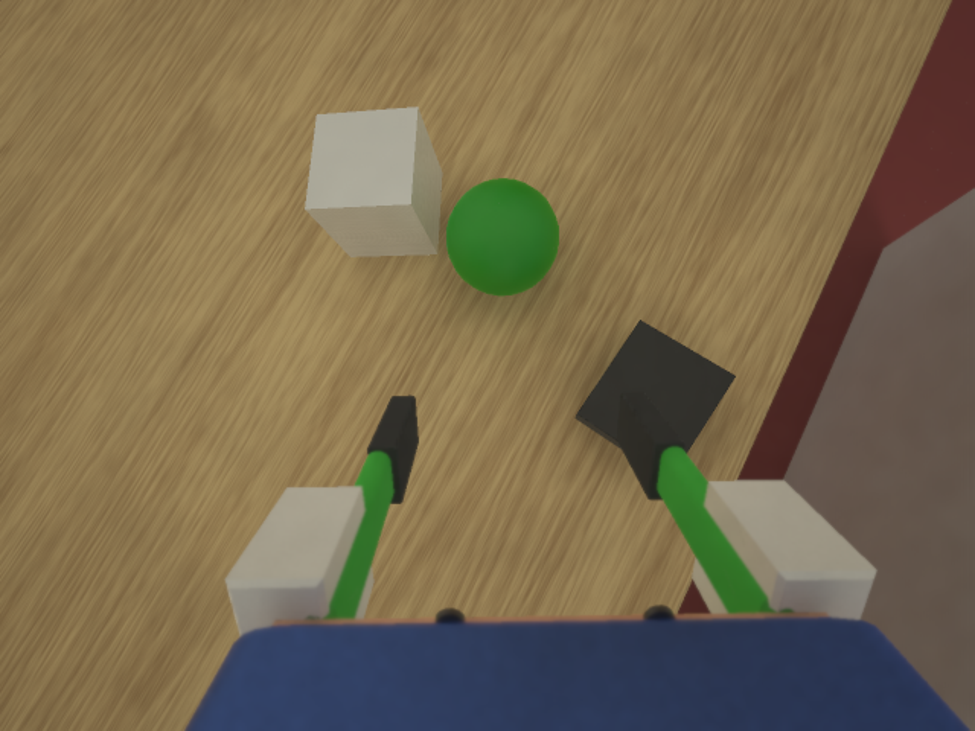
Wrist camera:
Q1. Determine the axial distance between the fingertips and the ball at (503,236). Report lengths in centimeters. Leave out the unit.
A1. 10.2

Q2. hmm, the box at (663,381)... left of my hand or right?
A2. right

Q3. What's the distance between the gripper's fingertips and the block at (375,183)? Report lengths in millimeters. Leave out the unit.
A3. 171

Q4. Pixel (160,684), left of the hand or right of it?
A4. left

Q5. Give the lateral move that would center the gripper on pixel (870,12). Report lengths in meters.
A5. right by 0.246

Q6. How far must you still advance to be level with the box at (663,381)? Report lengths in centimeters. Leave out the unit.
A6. 8.7

